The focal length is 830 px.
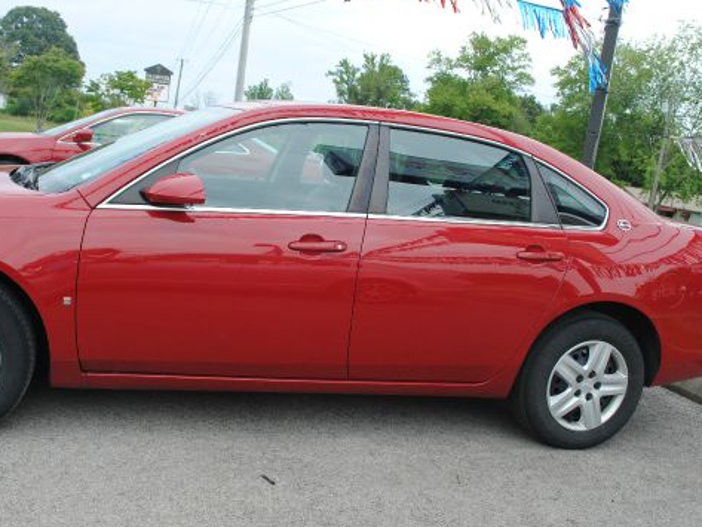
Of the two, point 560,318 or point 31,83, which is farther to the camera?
point 31,83

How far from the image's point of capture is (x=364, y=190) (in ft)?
13.3

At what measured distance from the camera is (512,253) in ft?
13.7

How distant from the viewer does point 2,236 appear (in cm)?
349

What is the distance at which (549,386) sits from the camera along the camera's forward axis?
4.36m

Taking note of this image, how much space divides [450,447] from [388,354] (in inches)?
24.6

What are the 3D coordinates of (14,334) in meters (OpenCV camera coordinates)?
(-1.46, 0.31, 3.52)

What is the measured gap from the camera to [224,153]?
3.95 metres

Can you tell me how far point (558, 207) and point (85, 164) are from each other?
247 cm

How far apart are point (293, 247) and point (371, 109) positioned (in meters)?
0.93

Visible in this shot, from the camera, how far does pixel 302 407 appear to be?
4.53 meters

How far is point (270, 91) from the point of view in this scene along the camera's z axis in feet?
166

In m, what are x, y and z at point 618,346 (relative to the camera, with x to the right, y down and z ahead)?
(1.39, 0.43, 4.41)

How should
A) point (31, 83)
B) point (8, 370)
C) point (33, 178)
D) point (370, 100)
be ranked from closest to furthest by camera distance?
point (8, 370) → point (33, 178) → point (31, 83) → point (370, 100)

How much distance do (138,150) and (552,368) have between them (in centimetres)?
238

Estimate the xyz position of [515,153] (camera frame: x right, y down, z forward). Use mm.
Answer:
(867, -580, 4427)

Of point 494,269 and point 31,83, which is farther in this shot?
point 31,83

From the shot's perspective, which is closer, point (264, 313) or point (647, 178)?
point (264, 313)

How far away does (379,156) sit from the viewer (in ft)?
13.6

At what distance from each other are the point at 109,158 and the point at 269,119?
2.79 ft

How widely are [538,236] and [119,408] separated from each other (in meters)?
2.30

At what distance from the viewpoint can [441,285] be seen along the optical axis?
405cm

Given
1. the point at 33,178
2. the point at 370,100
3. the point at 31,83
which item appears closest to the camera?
the point at 33,178
